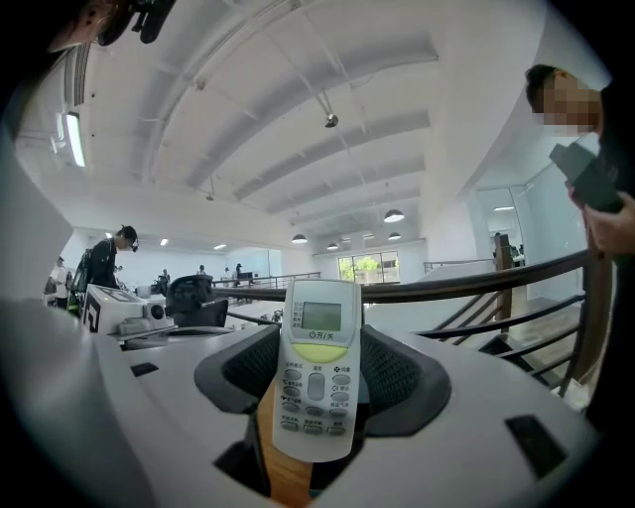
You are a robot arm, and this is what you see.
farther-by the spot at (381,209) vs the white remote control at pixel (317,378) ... 4.89 meters
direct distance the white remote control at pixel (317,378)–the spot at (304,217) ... 5.87 meters
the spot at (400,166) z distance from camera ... 3.31 meters
